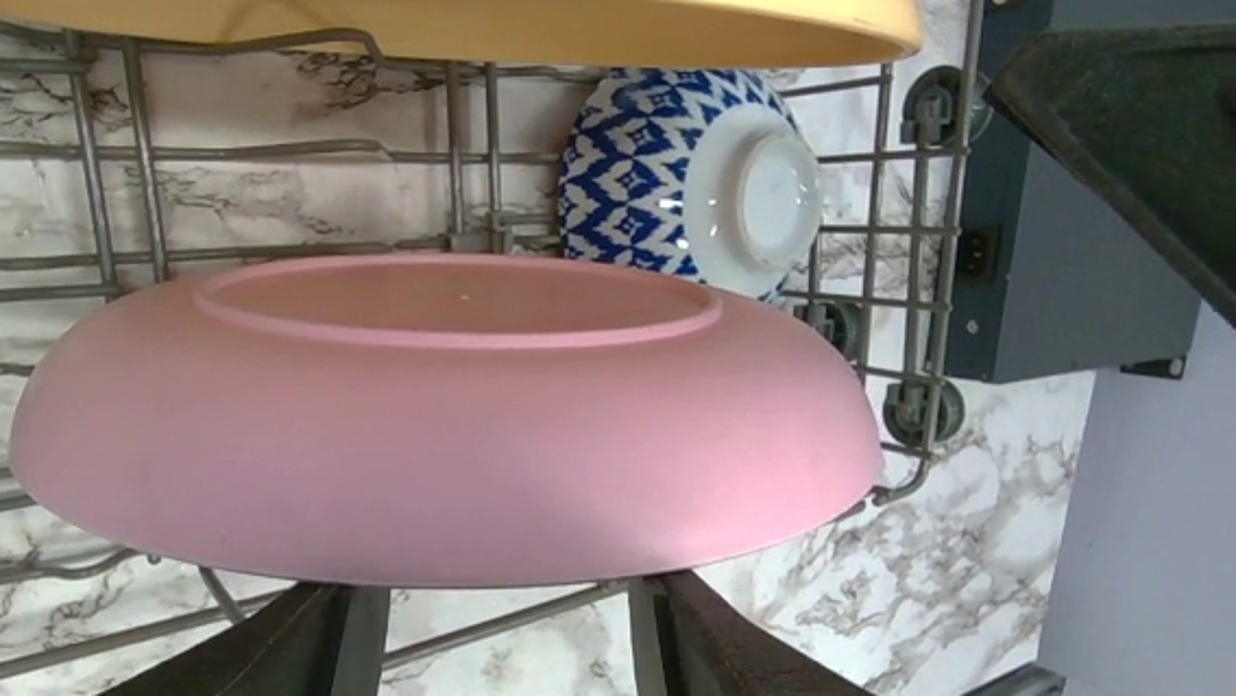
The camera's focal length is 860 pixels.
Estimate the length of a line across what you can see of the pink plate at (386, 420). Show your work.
Physical size ≈ 16.4 cm
Edge pixels: (16, 421), (873, 421)
Size in the image = 873 - 16 = 857 px
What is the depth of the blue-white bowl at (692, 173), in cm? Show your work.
Physical size ≈ 9.8 cm
Edge pixels: (568, 145), (823, 200)
Size in the image = sqrt((823 - 568)^2 + (200 - 145)^2) = 261 px
Distance from the camera = focal length * physical size / size in the image = 860 * 9.8 / 261 = 32.3 cm
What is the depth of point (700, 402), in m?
0.147
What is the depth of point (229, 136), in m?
0.262
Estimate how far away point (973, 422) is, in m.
0.564
